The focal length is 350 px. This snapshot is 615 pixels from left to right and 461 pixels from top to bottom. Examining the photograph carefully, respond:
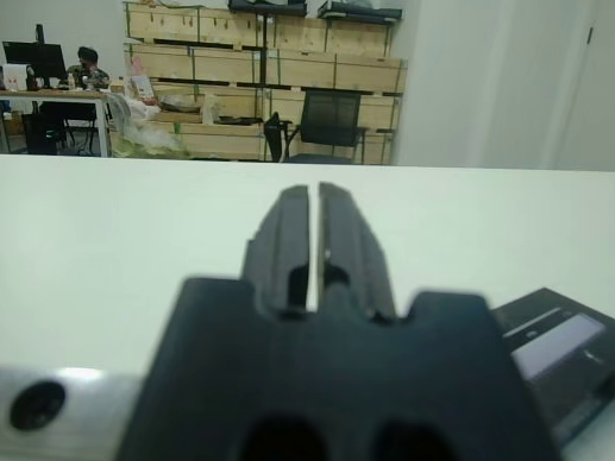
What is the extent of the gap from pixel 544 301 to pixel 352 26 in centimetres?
297.6

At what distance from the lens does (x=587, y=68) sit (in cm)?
234.9

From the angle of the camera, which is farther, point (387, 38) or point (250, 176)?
point (387, 38)

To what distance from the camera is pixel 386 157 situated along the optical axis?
286.2 centimetres

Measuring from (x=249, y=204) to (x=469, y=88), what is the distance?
103.31 inches

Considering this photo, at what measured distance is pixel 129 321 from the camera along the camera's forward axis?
0.649ft

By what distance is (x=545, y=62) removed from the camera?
2414 millimetres

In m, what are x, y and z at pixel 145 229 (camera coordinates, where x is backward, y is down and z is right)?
(-0.318, -0.001, -0.146)

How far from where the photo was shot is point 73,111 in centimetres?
301.5

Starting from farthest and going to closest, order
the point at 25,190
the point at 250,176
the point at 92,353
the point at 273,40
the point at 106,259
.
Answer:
the point at 273,40, the point at 250,176, the point at 25,190, the point at 106,259, the point at 92,353

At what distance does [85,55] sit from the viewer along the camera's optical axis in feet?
9.26

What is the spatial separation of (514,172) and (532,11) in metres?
2.41

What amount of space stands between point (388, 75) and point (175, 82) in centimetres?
166.0

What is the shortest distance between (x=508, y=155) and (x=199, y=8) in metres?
2.58

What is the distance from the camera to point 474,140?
8.615 feet

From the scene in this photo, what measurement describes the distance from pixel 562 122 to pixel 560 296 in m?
3.06

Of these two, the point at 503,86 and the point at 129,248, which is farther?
the point at 503,86

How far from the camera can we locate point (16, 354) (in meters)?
0.17

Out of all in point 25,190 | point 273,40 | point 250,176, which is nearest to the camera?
point 25,190

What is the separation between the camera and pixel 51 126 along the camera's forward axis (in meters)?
3.00

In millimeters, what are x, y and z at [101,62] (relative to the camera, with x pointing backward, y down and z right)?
(-3086, -1498, -1829)

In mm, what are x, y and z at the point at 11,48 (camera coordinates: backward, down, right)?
(-2720, -1453, -2356)

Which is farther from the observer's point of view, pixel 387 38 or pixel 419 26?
pixel 387 38
